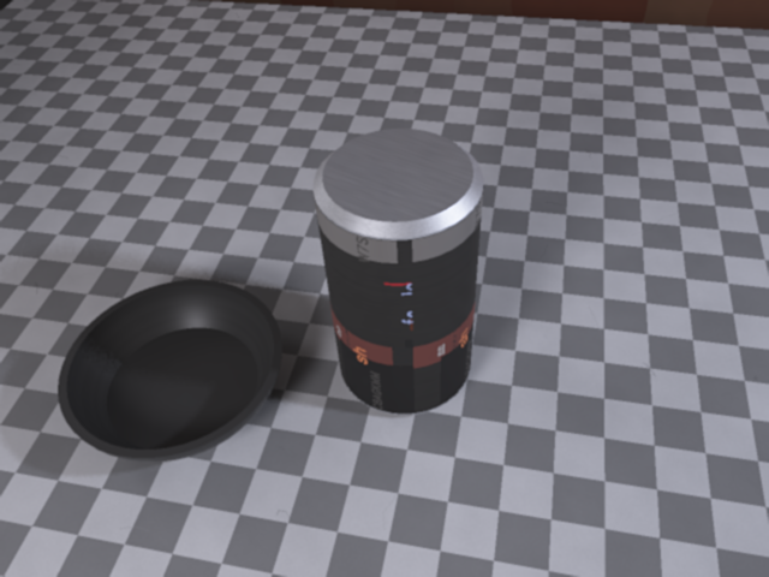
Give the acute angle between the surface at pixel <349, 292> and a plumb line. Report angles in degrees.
0°
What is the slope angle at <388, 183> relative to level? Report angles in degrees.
0°
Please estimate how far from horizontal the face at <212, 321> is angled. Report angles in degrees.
52°
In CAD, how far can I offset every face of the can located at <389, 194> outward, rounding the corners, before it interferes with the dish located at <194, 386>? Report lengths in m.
0.026 m
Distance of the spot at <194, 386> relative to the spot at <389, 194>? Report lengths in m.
0.156 m
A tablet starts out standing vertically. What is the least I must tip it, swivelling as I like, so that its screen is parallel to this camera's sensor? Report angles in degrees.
47°
